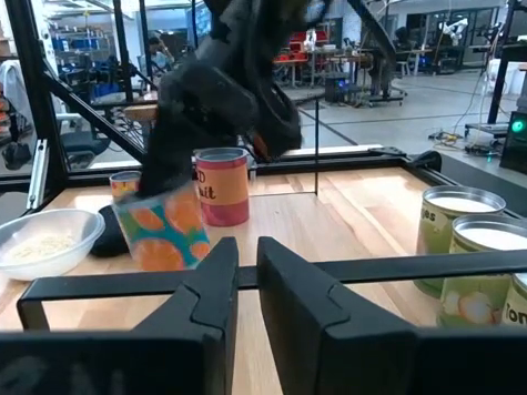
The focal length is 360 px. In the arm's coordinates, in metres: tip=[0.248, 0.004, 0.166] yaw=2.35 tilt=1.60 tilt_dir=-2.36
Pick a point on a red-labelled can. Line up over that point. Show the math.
Red-labelled can: pixel (221, 186)
Spot straight below the gripper: below the image
Gap right in the image ≈ -0.013 m
Gap up in the image ≈ 0.313 m
Image right, in the arm's axes = (cos(yaw), sin(yaw)) = (cos(2.35), sin(2.35)) = (-0.703, 0.711)
Image up, in the arm's axes = (-sin(yaw), cos(yaw)) = (-0.711, -0.703)
Move = gap right * image right + gap up * image up = -0.013 * (-0.703, 0.711) + 0.313 * (-0.711, -0.703) = (-0.213, -0.229) m
New position = tip + move = (0.248, 0.004) + (-0.213, -0.229) = (0.035, -0.225) m
Distance to move = sqrt((-0.213)^2 + (-0.229)^2) = 0.313 m
Lined up already (within 0.02 m)? 0.313 >= 0.02, so no
